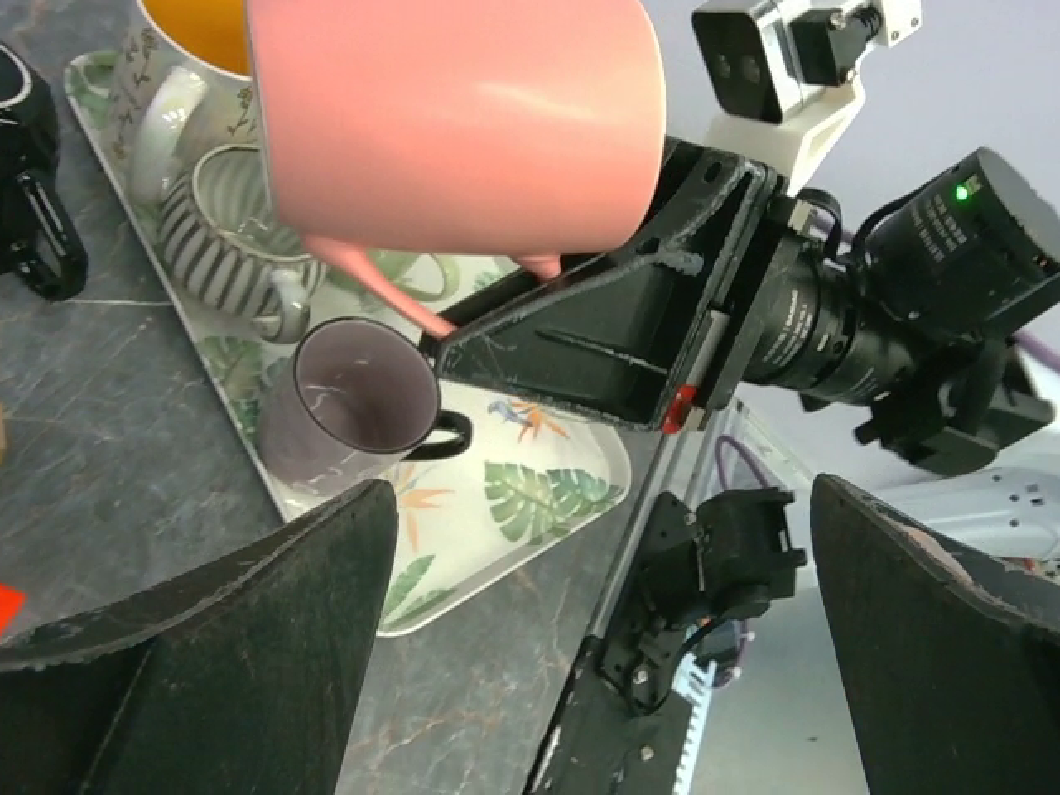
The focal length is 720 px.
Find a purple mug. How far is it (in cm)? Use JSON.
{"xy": [351, 409], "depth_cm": 47.8}
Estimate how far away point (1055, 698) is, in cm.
6.7
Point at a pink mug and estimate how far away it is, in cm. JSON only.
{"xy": [464, 123], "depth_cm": 17.8}
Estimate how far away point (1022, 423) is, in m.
0.33
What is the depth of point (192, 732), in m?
0.08
